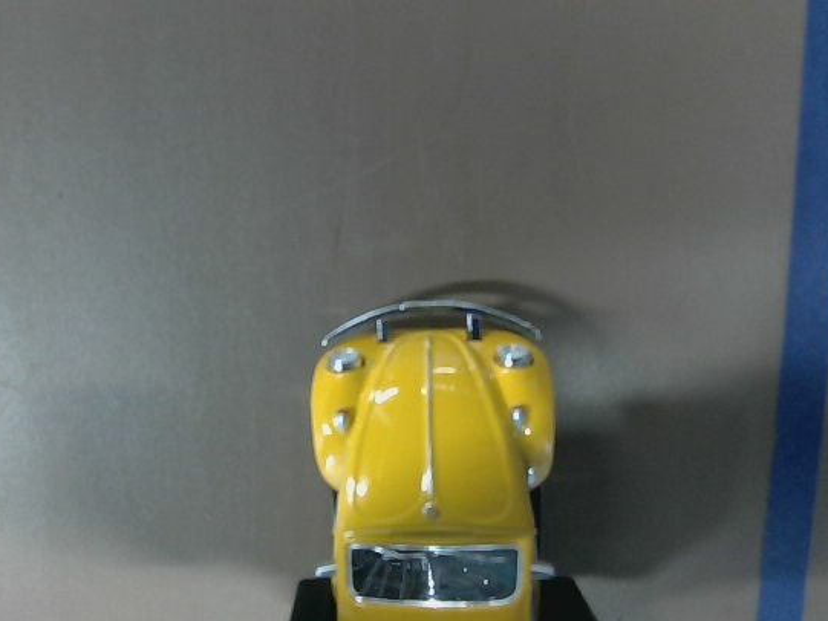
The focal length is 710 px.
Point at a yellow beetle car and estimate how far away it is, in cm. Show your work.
Location: (433, 409)
Edges: (335, 517), (533, 515)
Size in pixels = sqrt((533 - 335)^2 + (517 - 515)^2) = 198 px
Physical size ≈ 3.5 cm
Depth = focal length * physical size / size in pixels = 710 * 3.5 / 198 = 12.6 cm
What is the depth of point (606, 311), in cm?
15.3
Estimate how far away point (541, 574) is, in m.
0.138
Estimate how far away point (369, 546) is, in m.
0.125
